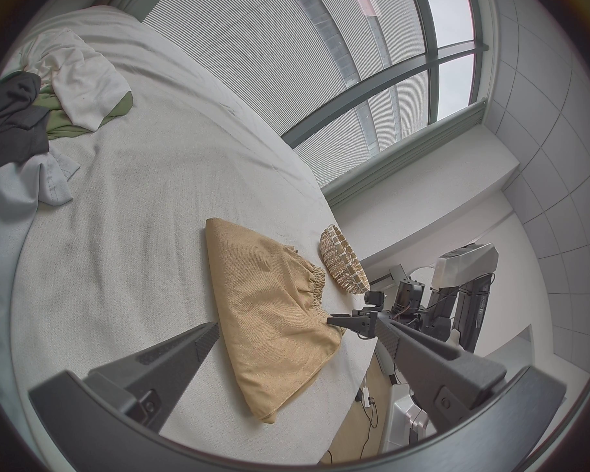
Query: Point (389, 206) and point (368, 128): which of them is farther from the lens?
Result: Farther: point (389, 206)
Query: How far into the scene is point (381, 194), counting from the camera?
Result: 188.4cm from the camera.
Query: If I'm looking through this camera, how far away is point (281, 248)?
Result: It's roughly 28.7cm from the lens.
